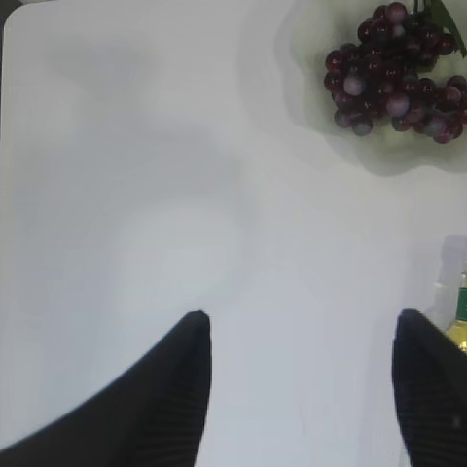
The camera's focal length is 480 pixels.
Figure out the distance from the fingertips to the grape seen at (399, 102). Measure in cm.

29.9 centimetres

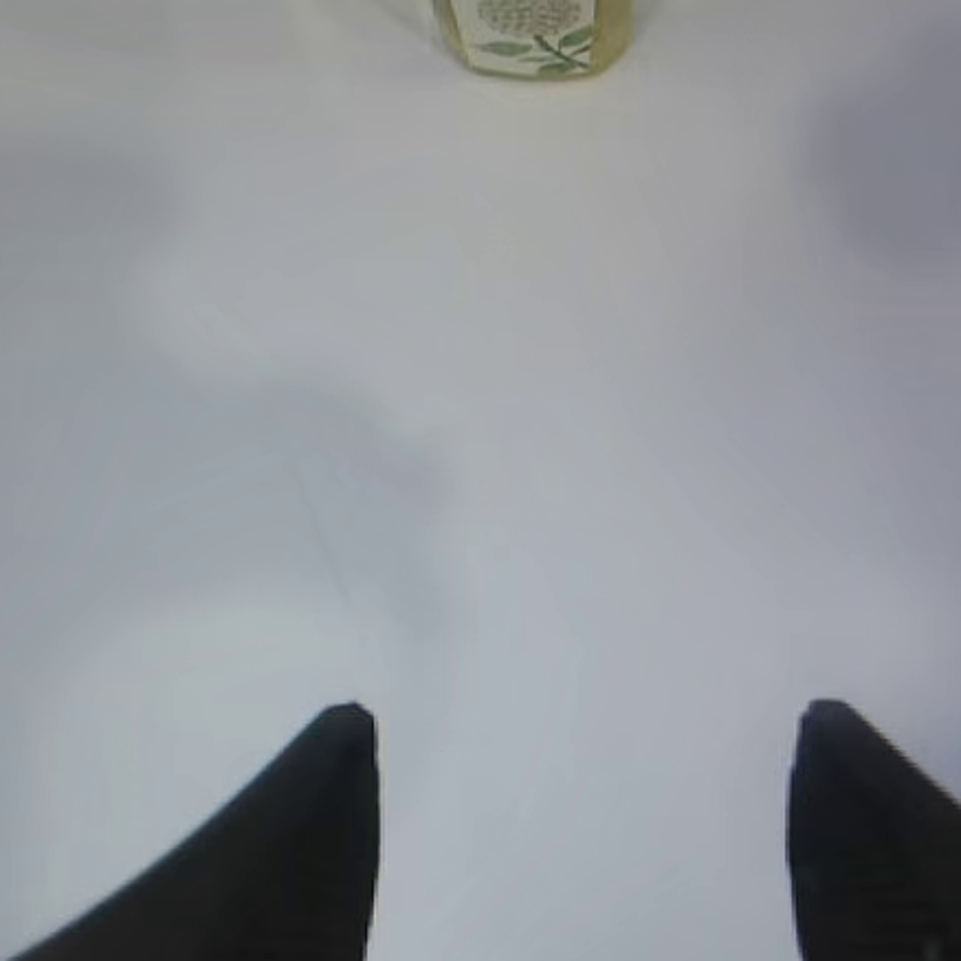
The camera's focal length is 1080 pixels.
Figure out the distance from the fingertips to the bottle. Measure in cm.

24.3 centimetres

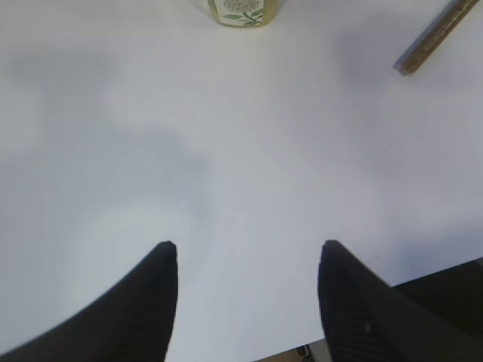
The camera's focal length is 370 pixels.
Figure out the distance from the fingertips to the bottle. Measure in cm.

25.3 centimetres

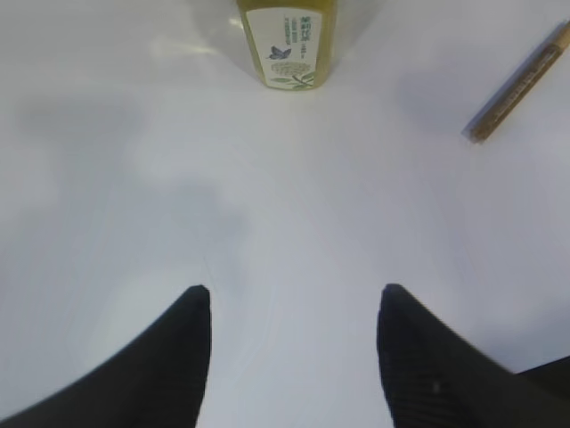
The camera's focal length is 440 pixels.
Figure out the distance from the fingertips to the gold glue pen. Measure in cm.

29.8 centimetres

